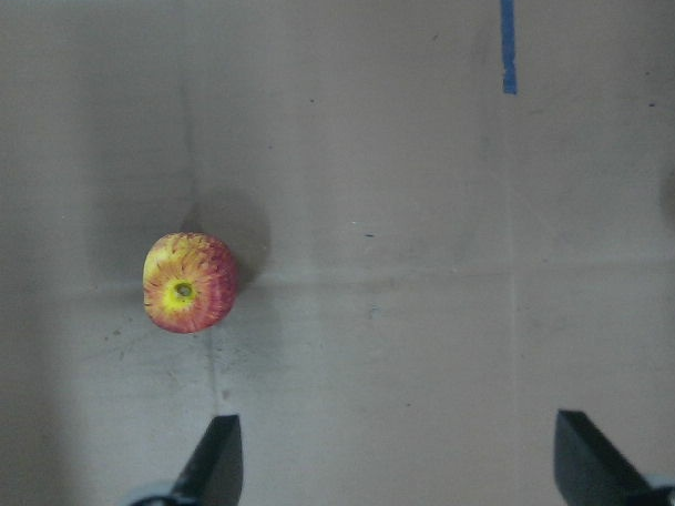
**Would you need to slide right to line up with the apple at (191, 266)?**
no

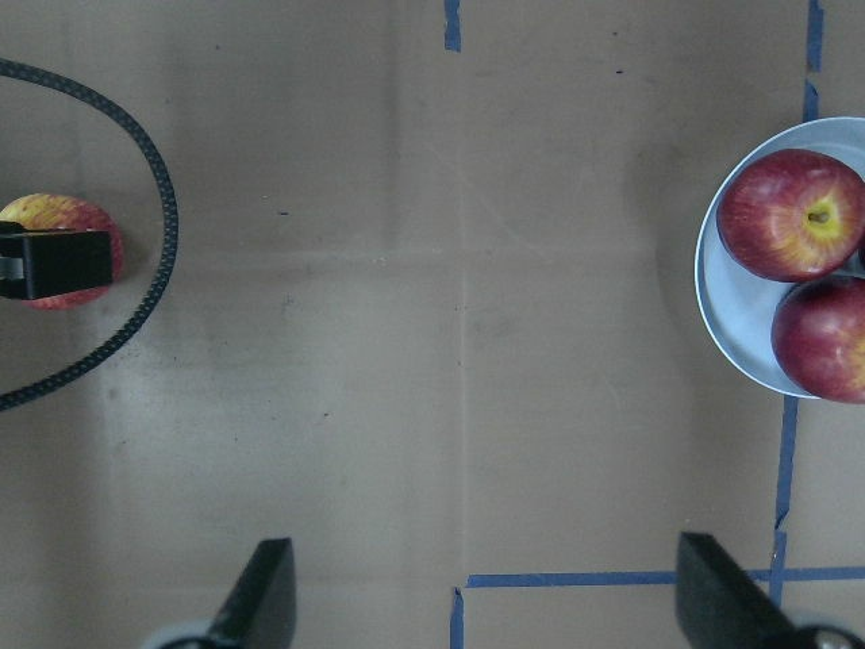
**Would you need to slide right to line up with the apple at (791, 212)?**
yes

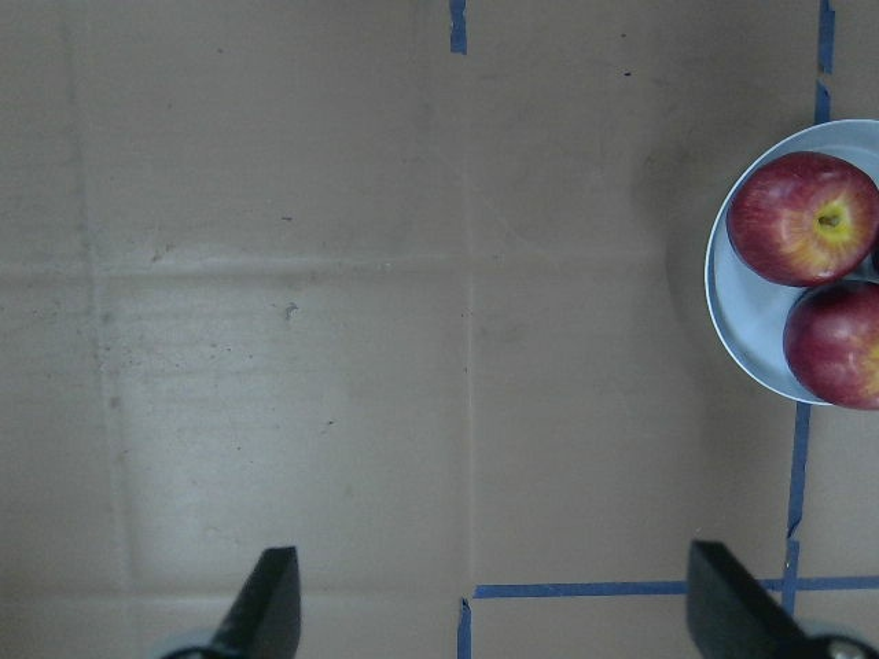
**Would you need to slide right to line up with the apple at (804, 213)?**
yes

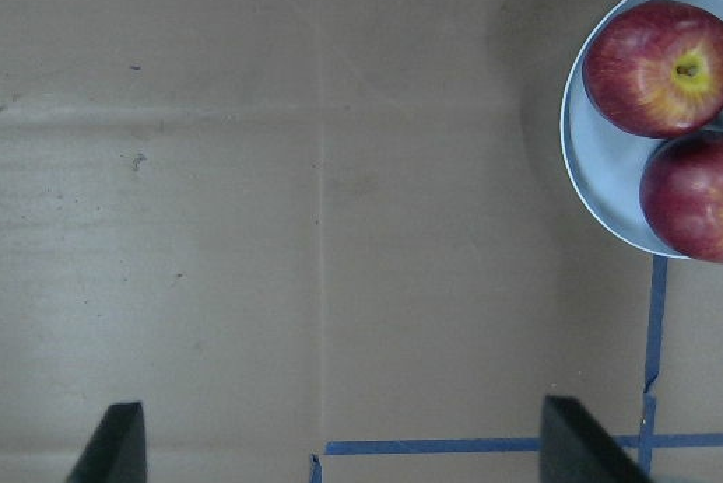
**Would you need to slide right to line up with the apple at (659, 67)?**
yes

